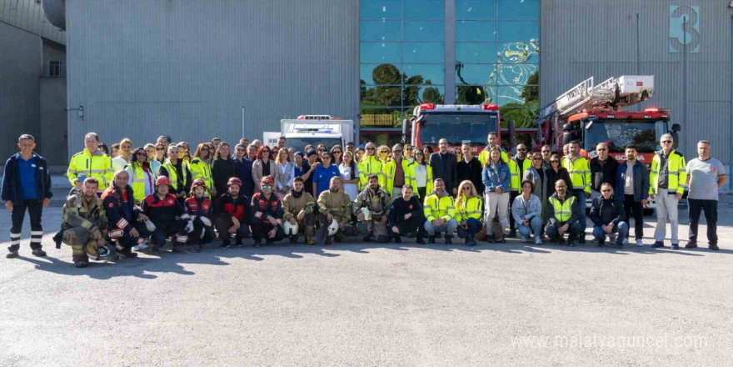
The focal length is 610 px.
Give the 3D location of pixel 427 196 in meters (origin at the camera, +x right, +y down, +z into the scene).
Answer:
(1.11, 0.24, 11.18)

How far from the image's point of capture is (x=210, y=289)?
23.1ft

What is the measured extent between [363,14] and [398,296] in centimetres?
2513

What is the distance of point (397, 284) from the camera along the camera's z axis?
7320 mm

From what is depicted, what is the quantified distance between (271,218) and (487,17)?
22.7 metres

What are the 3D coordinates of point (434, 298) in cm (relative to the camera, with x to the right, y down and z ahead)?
(74, 124, 665)

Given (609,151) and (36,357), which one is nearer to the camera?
(36,357)

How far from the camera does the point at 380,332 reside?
5.43 meters

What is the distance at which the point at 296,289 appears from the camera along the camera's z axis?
7.08m

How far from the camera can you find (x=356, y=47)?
98.7 ft

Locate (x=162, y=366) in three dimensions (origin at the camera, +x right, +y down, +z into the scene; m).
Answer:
(-1.52, 1.36, 4.58)

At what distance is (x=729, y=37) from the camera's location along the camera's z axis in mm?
29828

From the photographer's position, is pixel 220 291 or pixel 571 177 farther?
pixel 571 177

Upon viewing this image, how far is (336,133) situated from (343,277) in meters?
10.5

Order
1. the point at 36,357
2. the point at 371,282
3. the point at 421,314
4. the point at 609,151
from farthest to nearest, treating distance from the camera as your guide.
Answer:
the point at 609,151
the point at 371,282
the point at 421,314
the point at 36,357

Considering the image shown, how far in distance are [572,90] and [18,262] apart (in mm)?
14533

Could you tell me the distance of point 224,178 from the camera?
459 inches

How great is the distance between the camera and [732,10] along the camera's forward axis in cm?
2973

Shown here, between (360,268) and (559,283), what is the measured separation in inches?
103

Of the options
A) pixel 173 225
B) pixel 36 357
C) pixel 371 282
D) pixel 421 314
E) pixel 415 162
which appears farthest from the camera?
pixel 415 162

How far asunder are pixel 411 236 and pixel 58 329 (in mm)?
6799

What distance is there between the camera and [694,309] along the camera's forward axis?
6.13m

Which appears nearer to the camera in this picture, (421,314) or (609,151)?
(421,314)
